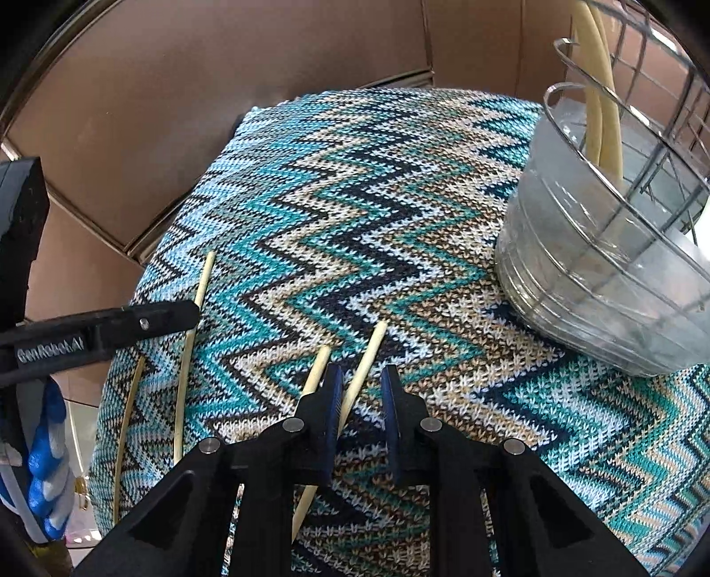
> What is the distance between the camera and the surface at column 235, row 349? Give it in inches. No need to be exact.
~6 inches
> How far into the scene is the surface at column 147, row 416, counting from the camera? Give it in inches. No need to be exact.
~6 inches
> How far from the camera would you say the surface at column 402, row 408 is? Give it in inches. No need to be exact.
~3 inches
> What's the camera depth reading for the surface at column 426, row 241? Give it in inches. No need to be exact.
~6 inches
